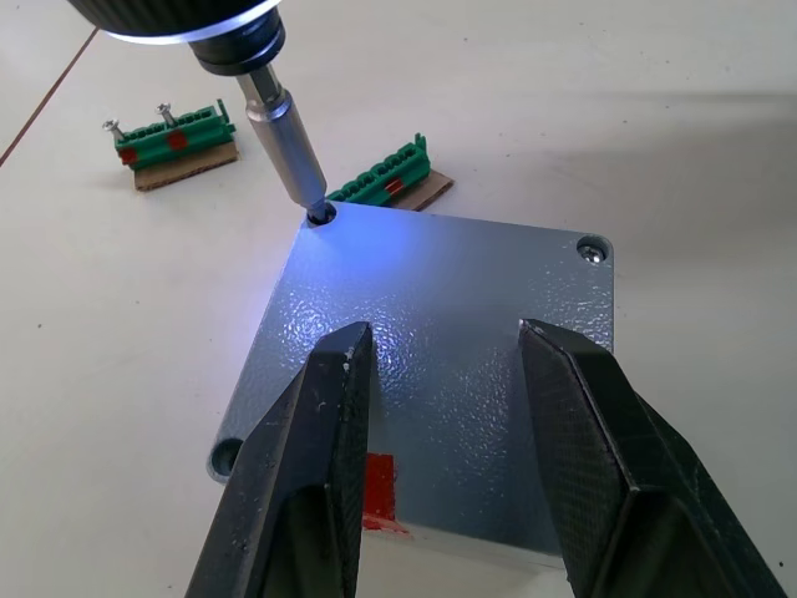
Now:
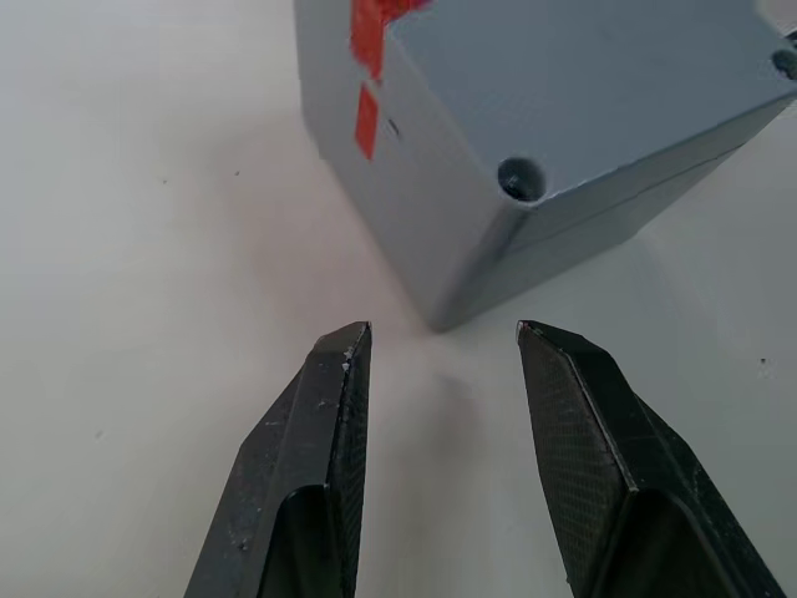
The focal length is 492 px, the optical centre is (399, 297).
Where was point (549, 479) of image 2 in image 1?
on the gripper
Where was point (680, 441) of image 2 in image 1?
on the gripper
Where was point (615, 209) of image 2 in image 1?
hidden
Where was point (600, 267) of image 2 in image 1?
hidden
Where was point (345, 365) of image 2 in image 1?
on the gripper
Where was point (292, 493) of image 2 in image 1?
on the gripper
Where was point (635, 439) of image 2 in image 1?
on the gripper
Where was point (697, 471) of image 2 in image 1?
on the gripper
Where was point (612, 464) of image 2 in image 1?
on the gripper
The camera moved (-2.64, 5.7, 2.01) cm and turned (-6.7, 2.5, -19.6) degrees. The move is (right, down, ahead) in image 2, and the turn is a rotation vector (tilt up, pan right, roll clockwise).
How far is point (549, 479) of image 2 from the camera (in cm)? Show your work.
Same point in image 1: it moves with the camera, so can't triangulate
Depth ≈ 8.0 cm
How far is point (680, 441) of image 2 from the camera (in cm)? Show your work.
Same point in image 1: it moves with the camera, so can't triangulate
Depth ≈ 6.4 cm
